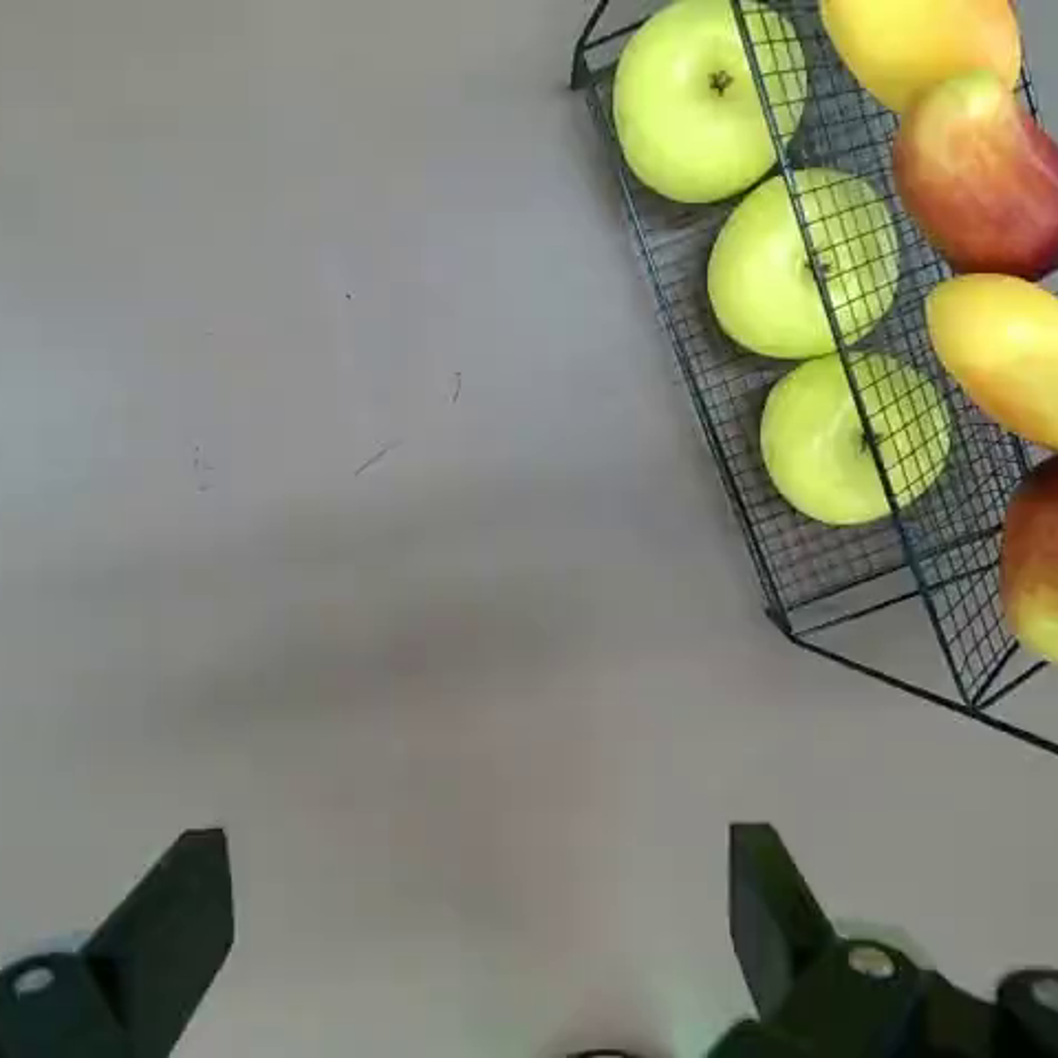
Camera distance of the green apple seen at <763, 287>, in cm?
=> The depth is 49.0 centimetres.
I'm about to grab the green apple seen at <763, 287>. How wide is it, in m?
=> Roughly 0.105 metres.
